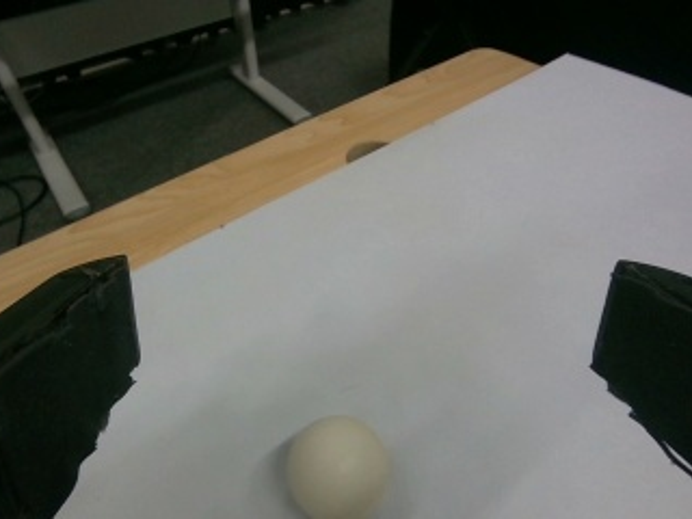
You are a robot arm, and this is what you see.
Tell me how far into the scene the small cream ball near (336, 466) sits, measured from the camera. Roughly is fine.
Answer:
7 in.
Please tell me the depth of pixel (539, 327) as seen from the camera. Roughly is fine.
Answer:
10 in.
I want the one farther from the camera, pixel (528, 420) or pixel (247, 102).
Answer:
Pixel (247, 102).
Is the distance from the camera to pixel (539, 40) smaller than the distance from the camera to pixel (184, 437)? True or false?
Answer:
False.
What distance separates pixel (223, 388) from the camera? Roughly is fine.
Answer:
9 in.
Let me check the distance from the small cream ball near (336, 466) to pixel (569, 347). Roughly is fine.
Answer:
6 in.
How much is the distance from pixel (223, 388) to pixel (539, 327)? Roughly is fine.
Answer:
7 in.
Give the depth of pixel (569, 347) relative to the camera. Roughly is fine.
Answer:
10 in.
